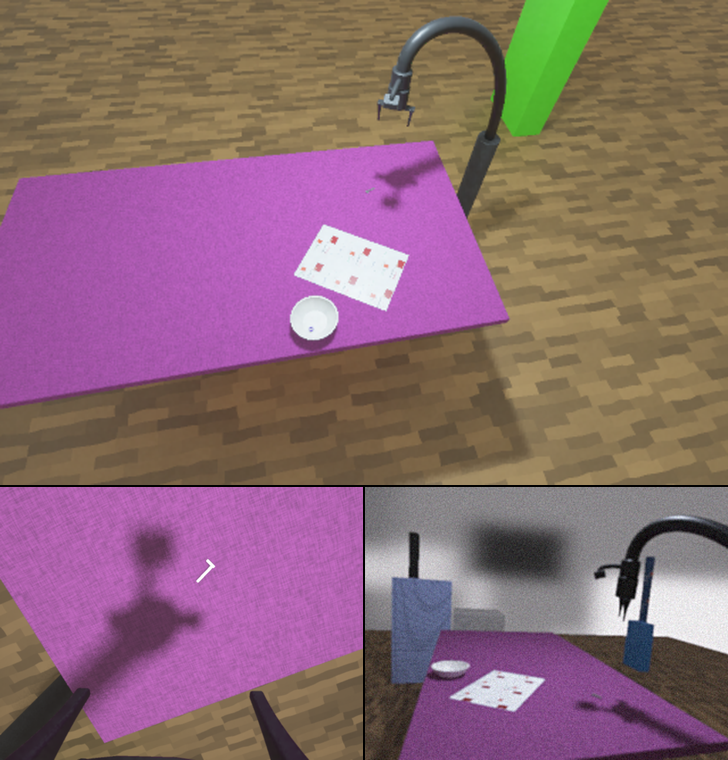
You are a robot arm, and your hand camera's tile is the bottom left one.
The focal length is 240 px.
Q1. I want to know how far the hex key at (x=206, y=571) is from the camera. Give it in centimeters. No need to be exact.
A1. 37 cm from the camera.

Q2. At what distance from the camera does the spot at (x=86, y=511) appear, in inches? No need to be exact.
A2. Close to 14 in.

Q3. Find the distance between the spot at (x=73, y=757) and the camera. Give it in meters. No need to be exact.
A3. Somewhere near 1.30 m.

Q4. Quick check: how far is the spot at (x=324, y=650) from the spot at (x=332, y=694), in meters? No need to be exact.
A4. About 0.97 m.

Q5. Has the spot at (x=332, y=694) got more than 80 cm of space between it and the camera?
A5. yes

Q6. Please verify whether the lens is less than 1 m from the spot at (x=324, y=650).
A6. yes

